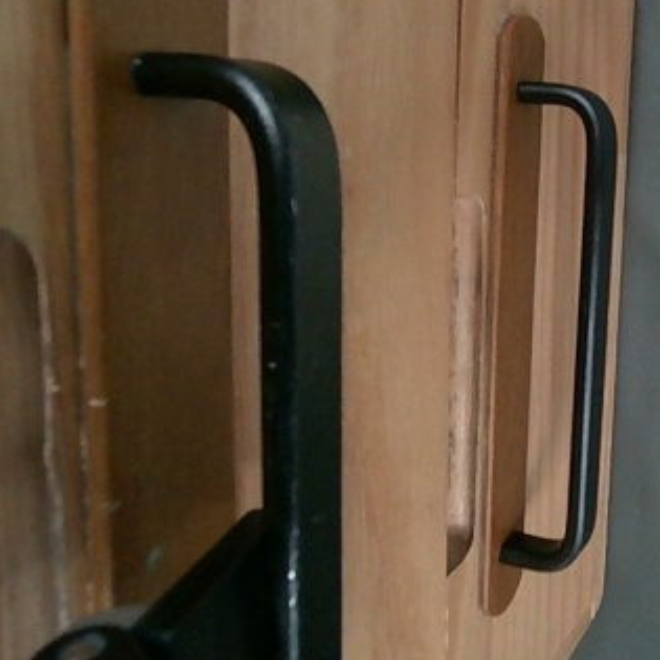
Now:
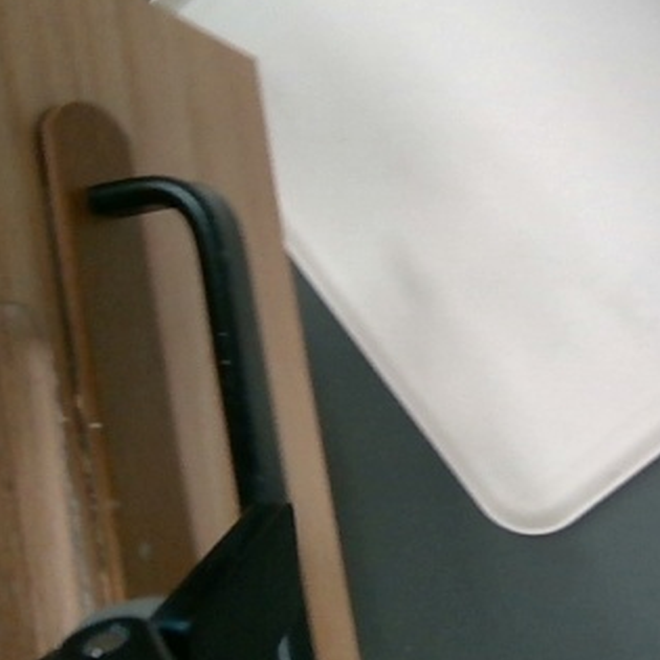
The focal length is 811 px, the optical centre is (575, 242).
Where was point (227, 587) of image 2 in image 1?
on the gripper
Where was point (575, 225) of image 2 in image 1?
out of view
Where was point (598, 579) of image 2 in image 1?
out of view
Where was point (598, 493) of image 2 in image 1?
out of view
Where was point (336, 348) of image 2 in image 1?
out of view
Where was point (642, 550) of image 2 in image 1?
out of view
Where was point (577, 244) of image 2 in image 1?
out of view
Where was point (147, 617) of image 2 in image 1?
on the gripper
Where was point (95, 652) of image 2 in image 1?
on the gripper
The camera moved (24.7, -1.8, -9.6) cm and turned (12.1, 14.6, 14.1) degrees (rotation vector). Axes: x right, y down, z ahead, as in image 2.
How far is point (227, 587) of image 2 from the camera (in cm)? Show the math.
In image 1: it moves with the camera, so can't triangulate
Estimated depth ~ 11.6 cm
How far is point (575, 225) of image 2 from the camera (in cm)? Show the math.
In image 1: out of view, so can't triangulate
Estimated depth ~ 45.6 cm
